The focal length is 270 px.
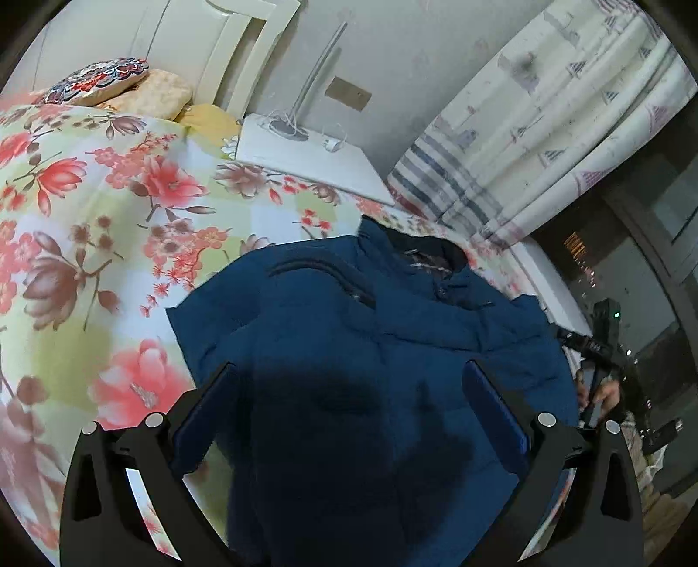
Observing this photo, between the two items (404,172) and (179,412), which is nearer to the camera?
(179,412)

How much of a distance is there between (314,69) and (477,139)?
642 mm

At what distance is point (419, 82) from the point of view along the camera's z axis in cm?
84.4

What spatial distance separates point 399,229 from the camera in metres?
0.419

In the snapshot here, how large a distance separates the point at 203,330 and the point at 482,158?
95.9cm

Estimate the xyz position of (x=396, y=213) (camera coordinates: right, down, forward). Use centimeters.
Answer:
(7.9, -13.1, 45.2)

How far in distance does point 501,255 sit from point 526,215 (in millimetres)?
141

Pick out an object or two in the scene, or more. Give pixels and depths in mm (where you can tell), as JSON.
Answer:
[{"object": "white nightstand", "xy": [306, 162], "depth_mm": 733}, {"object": "dark blue padded jacket", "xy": [349, 305]}, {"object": "striped curtain", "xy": [502, 175], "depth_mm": 694}]

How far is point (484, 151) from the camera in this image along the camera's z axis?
0.774m

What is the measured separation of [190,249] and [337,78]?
0.957 m

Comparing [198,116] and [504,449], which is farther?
[198,116]

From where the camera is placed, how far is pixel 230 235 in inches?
9.32

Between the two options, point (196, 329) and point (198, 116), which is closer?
point (196, 329)

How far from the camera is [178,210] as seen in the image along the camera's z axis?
216 millimetres

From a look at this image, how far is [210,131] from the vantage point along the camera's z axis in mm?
600

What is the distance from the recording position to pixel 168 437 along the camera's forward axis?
58mm

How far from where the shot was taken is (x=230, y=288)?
0.559ft

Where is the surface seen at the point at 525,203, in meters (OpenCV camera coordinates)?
(0.458, -0.220, 0.571)
